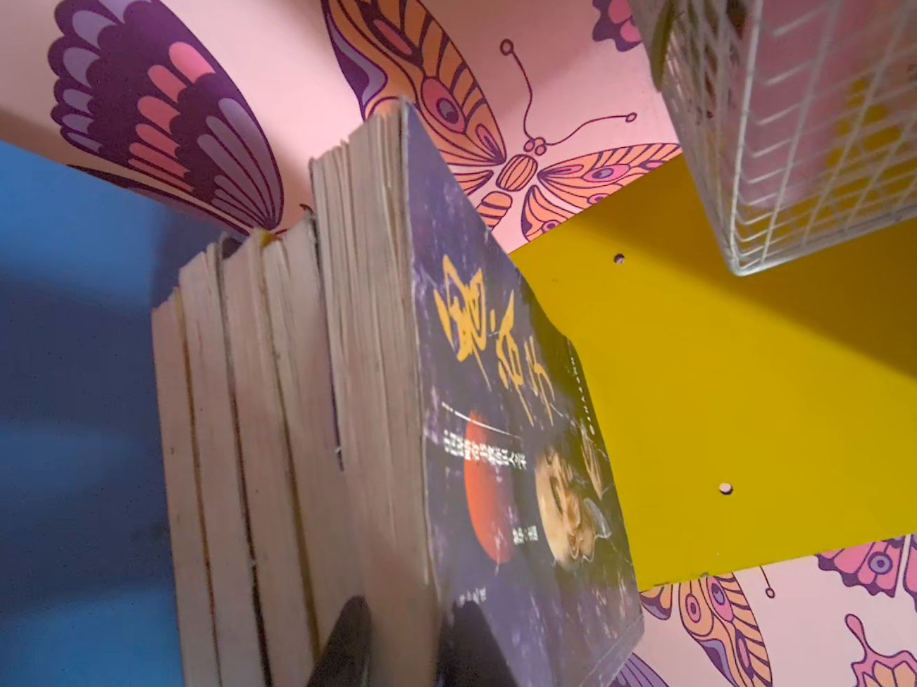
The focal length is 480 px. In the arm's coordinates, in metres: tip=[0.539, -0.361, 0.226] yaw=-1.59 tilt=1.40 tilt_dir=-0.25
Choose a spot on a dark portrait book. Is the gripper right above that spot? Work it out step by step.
Dark portrait book: pixel (500, 398)
Where the gripper would land: (232, 684)
Offset right in the picture ≈ 0.012 m
Offset up in the picture ≈ 0.054 m
Picture right, in the arm's axes = (cos(yaw), sin(yaw)) = (cos(-1.59), sin(-1.59)) = (-0.019, -1.000)
Picture up, in the arm's axes = (-sin(yaw), cos(yaw)) = (1.000, -0.019)
Move = offset right × picture right + offset up × picture up = 0.012 × (-0.019, -1.000) + 0.054 × (1.000, -0.019) = (0.054, -0.013) m
New position = tip + move = (0.539, -0.361) + (0.054, -0.013) = (0.593, -0.374) m
Distance to move = √(0.054² + (-0.013)²) = 0.056 m
Lined up (within 0.02 m)? 0.056 ≥ 0.02, so no
